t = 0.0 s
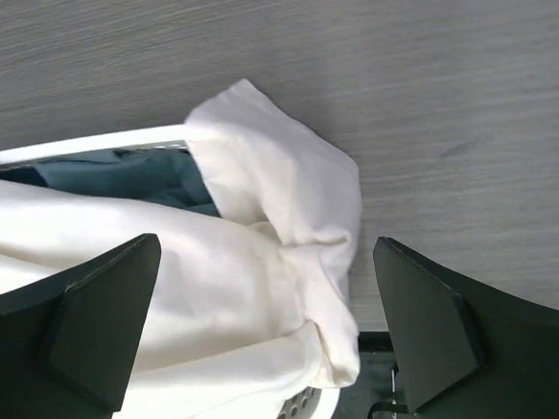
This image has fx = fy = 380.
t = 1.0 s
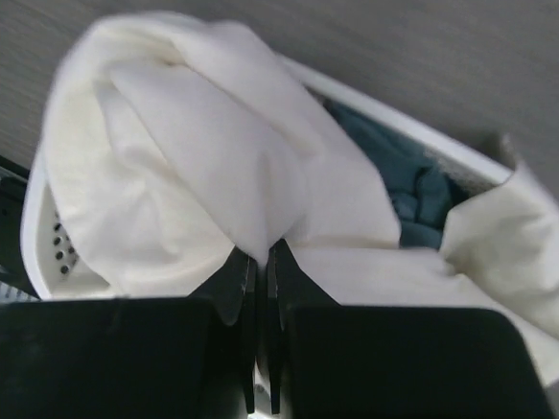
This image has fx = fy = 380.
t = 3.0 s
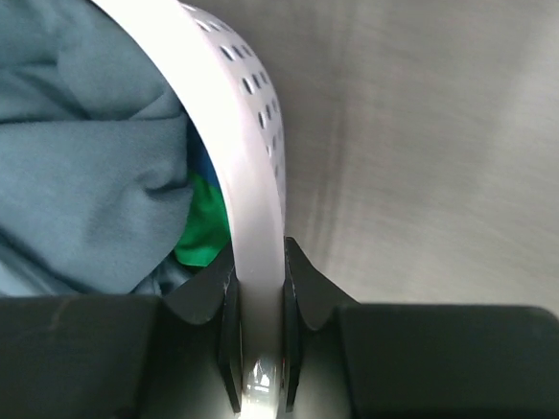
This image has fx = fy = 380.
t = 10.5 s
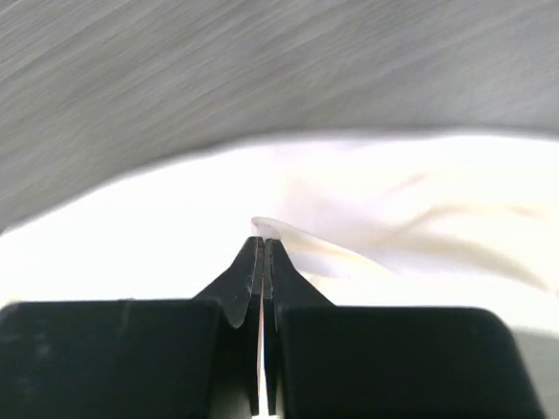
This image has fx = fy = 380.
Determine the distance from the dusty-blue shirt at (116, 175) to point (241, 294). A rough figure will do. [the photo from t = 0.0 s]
~12 centimetres
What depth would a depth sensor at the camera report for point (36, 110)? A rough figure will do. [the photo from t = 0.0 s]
~35 centimetres
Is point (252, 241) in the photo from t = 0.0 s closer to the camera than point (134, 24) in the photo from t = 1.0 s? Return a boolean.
false
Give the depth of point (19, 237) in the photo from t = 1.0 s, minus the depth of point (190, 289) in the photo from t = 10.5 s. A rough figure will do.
9 centimetres
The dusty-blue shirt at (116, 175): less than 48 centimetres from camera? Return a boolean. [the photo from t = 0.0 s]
true
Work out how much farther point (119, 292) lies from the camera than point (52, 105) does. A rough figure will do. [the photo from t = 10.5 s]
~4 centimetres
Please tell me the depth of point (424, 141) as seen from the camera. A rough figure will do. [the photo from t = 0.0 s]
~28 centimetres
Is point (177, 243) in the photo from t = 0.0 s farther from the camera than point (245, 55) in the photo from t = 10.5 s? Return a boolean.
true
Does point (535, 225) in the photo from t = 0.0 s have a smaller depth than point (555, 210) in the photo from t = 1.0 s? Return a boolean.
false
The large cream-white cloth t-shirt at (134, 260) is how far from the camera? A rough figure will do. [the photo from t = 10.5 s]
~25 centimetres
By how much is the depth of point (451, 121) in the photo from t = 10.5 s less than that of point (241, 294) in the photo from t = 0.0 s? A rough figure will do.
5 centimetres
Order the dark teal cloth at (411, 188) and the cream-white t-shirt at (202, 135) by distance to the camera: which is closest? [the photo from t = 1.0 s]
the cream-white t-shirt
